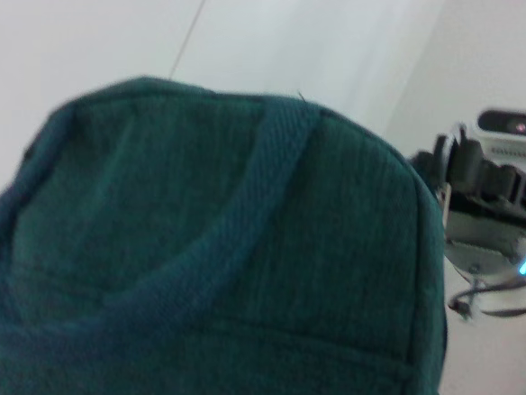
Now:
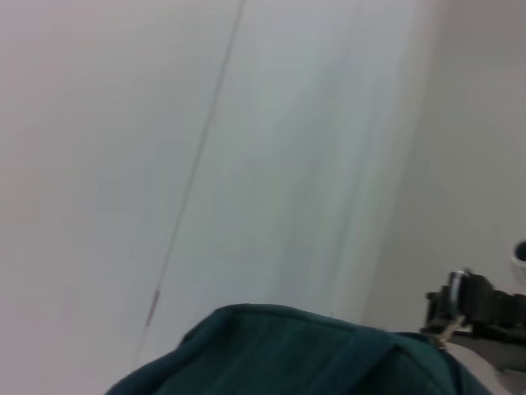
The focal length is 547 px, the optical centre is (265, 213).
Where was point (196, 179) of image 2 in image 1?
[185, 45]
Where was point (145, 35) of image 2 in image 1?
out of view
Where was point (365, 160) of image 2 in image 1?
[361, 73]
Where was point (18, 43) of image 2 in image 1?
out of view
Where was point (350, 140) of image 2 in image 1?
[350, 46]
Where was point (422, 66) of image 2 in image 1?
out of view
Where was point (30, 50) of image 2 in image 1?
out of view
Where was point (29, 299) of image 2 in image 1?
out of view
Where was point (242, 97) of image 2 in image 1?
out of view
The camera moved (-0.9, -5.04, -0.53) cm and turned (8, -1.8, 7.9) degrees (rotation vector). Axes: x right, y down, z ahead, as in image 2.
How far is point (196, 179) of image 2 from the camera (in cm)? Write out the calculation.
In image 1: (185, 45)
Lens distortion: small
With the camera's turn undone = (185, 45) rotated by (-8, 1.8, -7.9) degrees = (188, 137)
Parallax in y = 137 − 179 = -42 px
Pixels from centre = 137 − 213 = -76 px
Depth = (focal length × move down − pixels from centre × move ahead) / parallax = (547 × (-5.04) − (-76) × (-0.53)) / (-42) = (-2756.88 − 40.28) / (-42) = -2797.16 / (-42) = 66.6 cm
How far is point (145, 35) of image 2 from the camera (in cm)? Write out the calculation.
In image 1: out of view, so can't triangulate
Depth by eye ≈ 53.1 cm
